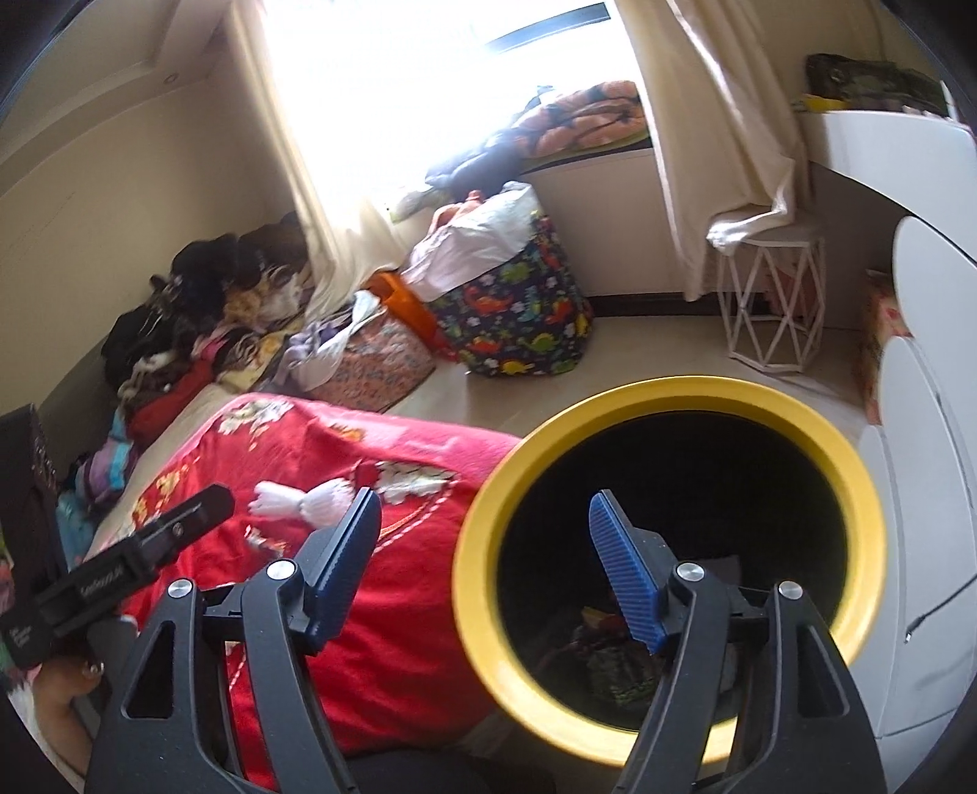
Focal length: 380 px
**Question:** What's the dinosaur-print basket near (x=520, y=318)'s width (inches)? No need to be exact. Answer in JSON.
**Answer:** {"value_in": 19}

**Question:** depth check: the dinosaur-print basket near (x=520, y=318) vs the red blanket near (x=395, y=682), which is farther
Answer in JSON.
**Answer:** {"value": "dinosaur-print basket"}

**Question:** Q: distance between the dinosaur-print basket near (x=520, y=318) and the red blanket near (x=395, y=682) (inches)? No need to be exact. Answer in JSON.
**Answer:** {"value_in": 41}

